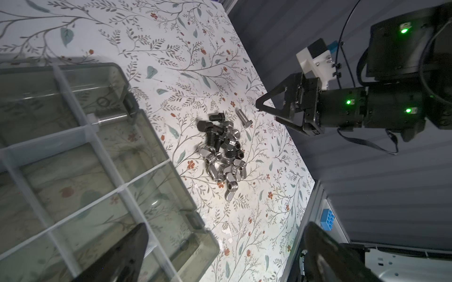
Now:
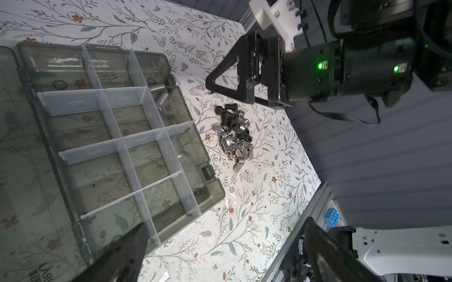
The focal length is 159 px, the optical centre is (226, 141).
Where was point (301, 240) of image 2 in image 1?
[301, 258]
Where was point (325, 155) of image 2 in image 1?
[319, 154]
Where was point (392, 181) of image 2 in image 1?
[387, 180]
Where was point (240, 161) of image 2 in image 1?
[232, 186]
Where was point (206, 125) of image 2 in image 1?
[187, 149]
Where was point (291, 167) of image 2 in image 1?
[286, 175]
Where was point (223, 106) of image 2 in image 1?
[207, 118]
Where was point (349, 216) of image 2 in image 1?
[342, 213]
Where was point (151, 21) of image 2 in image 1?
[94, 7]
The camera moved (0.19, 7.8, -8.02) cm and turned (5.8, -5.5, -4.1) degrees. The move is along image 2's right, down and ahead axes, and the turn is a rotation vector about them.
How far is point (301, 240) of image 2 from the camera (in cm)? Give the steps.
Same point in image 1: (301, 258)
Lens distortion: small, but non-square pixels can throw off triangulation
Depth ≈ 42.9 cm
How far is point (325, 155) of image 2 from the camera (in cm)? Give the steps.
Same point in image 1: (319, 154)
Lens distortion: small
With the camera's turn undone = (319, 154) rotated by (-5.8, 5.5, 4.1) degrees = (341, 180)
Parallax in y = 180 − 155 = 25 px
Pixels from centre = 180 − 141 = 39 px
Depth = (focal length × move down − pixels from centre × move ahead) / parallax = (159 × 7.8 − 39 × (-8.02)) / 25 = (1240.2 − (-312.78)) / 25 = 1552.98 / 25 = 62.1 cm
